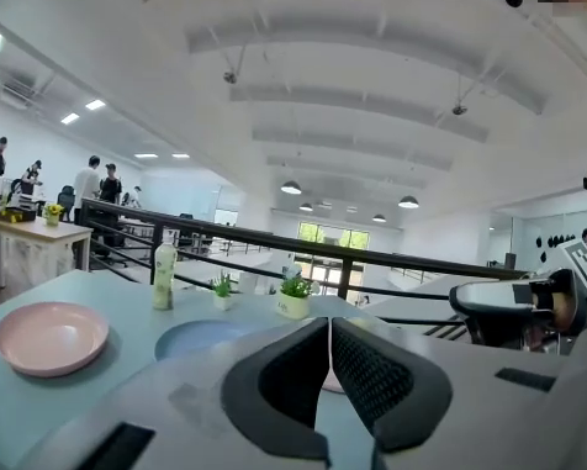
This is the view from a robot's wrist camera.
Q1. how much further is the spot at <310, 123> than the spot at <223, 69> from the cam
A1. Just about 1.37 m.

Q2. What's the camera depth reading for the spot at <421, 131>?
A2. Somewhere near 2.98 m.

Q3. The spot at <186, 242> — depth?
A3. About 3.73 m.

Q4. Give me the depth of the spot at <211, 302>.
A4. The depth is 0.62 m.

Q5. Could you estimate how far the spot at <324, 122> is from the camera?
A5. Around 3.66 m.

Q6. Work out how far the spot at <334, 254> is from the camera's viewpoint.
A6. Close to 1.02 m.

